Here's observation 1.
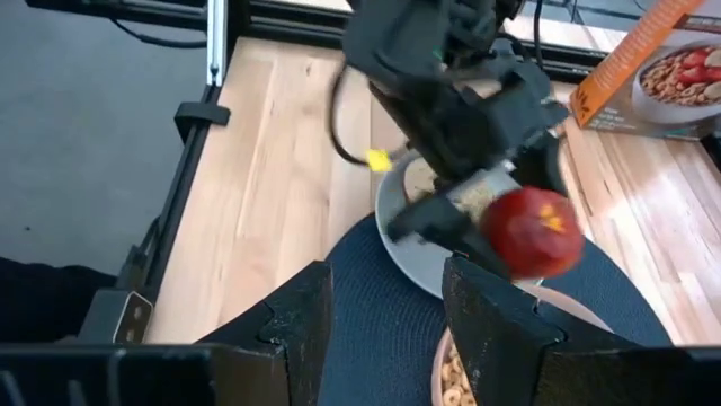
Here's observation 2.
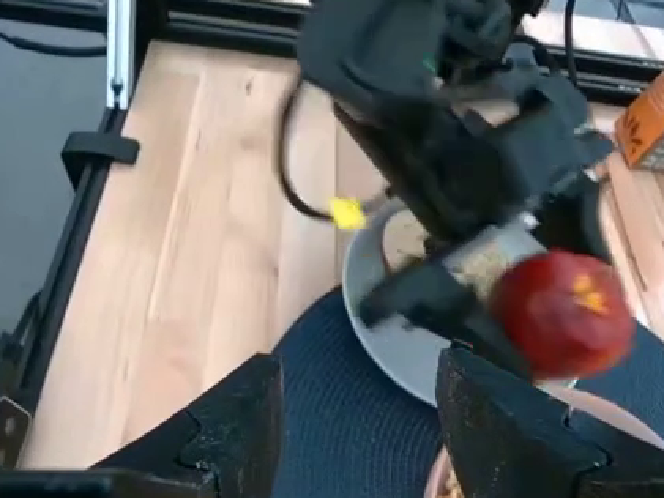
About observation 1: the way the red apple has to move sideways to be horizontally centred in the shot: left.
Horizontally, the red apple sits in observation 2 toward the right.
